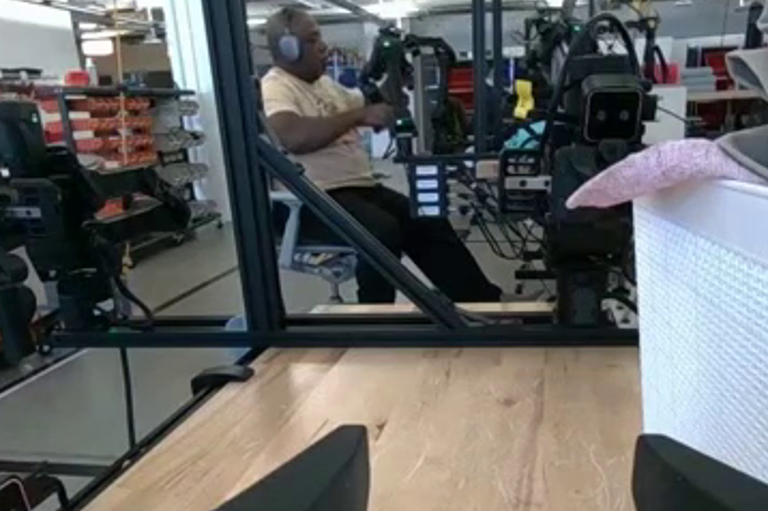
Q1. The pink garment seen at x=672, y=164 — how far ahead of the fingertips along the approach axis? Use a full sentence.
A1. The forward offset of the pink garment seen at x=672, y=164 from the gripper's fingertips along the approach axis is 0.173 metres.

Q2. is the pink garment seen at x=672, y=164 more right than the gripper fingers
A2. Yes.

